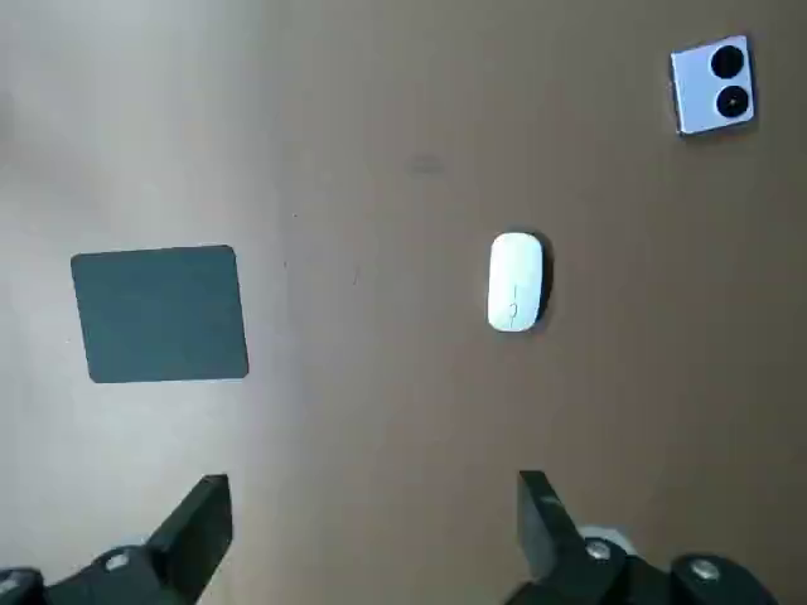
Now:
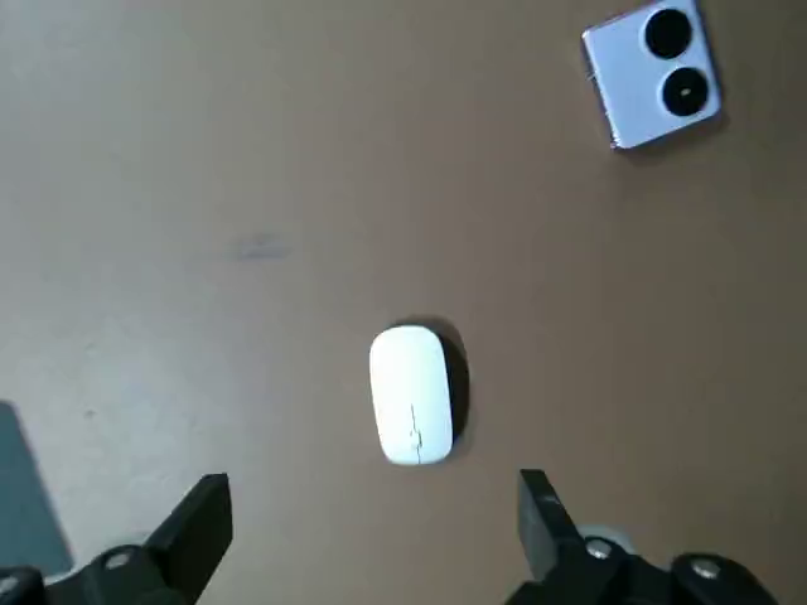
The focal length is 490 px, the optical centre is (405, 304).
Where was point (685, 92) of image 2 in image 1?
[732, 102]
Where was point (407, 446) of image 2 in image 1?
[506, 314]
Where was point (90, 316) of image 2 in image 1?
[303, 195]
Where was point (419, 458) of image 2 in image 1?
[511, 324]
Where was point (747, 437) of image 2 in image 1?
[738, 348]
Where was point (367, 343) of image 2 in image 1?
[489, 239]
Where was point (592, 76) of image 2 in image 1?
[672, 83]
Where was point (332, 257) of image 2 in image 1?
[477, 178]
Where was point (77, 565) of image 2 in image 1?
[254, 371]
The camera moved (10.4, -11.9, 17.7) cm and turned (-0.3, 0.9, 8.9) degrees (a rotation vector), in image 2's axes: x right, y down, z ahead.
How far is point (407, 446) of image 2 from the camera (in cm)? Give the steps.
Match in image 1: (506, 314)
Lens distortion: small
Corrected for the turn = (506, 314) rotated by (0.3, -0.9, -8.9) degrees = (498, 296)
Disparity in y = 296 - 446 = -150 px
Pixels from centre = 296 - 304 = -8 px
Depth = (focal length * move down - pixels from centre * move ahead) / disparity = (490 * (-11.9) - (-8) * 17.7) / (-150) = (-5831 - (-141.6)) / (-150) = -5689.4 / (-150) = 37.9 cm
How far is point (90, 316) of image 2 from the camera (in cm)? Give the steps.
Match in image 1: (303, 195)
Lens distortion: small
Corrected for the turn = (303, 195) rotated by (0.3, -0.9, -8.9) degrees = (279, 210)
Disparity in x = 279 - 90 = 189 px
Pixels from centre = 279 - 405 = -126 px
Depth = (focal length * move right - pixels from centre * move ahead) / disparity = (490 * 10.4 - (-126) * 17.7) / 189 = (5096 - (-2230.2)) / 189 = 7326.2 / 189 = 38.8 cm
